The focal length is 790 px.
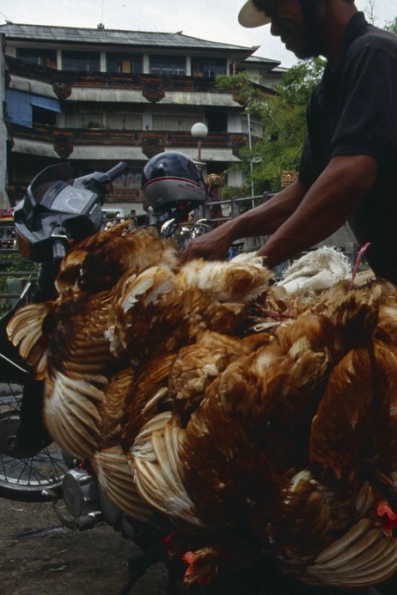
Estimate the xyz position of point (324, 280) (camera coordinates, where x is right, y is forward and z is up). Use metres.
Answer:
(0.40, 2.48, 0.05)

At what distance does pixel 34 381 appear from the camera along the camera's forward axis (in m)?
3.27

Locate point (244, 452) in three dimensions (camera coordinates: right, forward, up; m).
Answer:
(0.11, 1.85, -0.37)

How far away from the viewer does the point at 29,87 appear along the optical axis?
138ft

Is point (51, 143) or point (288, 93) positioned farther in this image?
point (51, 143)

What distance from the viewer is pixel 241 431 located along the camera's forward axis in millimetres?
1852

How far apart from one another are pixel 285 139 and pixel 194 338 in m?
29.8

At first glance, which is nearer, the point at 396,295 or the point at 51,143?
the point at 396,295

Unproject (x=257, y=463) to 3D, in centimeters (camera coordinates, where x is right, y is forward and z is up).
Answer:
(14, 185, -39)

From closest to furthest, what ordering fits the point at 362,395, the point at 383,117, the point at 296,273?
1. the point at 362,395
2. the point at 383,117
3. the point at 296,273

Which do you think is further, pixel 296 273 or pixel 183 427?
pixel 296 273

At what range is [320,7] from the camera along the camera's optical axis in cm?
234

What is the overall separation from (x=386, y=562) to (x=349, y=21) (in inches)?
60.3

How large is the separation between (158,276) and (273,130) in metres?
31.4

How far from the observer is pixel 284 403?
181cm

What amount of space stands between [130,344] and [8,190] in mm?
36177

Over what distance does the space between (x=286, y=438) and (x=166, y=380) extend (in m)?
0.46

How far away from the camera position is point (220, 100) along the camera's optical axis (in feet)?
153

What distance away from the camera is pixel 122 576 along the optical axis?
3.12m

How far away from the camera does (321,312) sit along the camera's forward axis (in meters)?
1.86

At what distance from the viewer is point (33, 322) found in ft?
9.47

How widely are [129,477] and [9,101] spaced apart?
41.2 m

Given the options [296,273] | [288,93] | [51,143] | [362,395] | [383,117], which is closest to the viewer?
[362,395]
